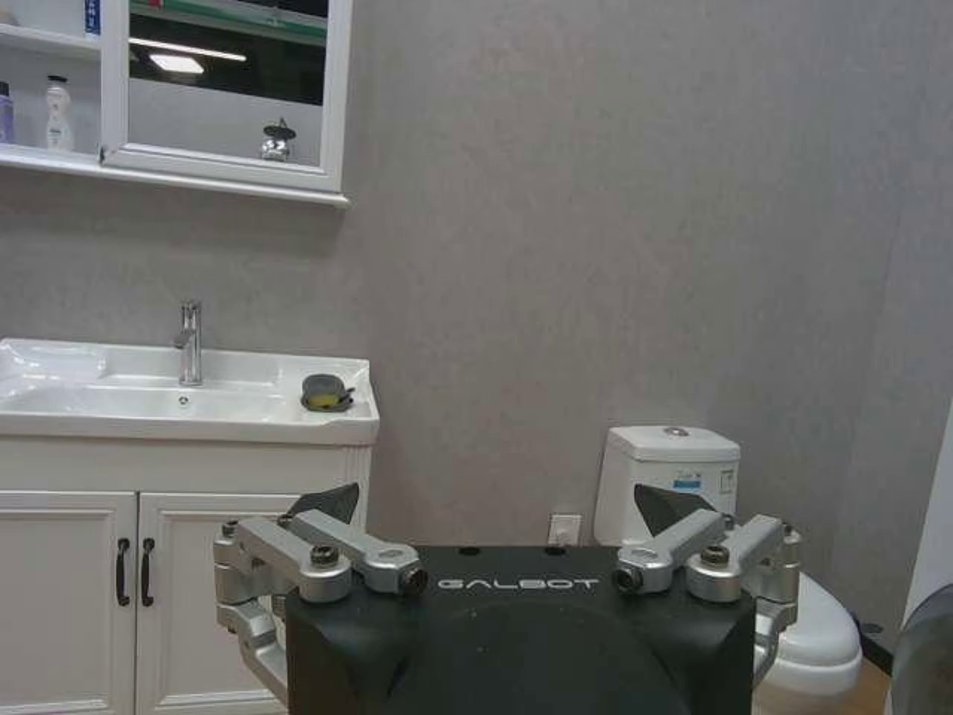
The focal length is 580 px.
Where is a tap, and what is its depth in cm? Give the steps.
Pixel: (186, 341)
Endpoints: (186, 301), (188, 385)
Size in the image = √((188 − 186)² + (385 − 301)²) = 84 px
True size ≈ 18.9 cm
Distance = focal length × true size ÷ size in the image = 580 × 18.9 ÷ 84 = 130.5 cm
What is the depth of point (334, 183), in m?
1.28
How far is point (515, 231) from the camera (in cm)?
150.5
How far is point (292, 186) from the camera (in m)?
1.27
